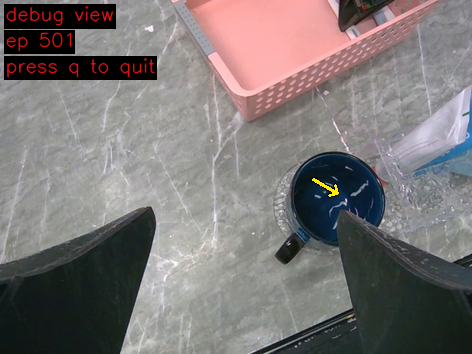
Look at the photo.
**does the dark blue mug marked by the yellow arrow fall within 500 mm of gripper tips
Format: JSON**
{"value": true}

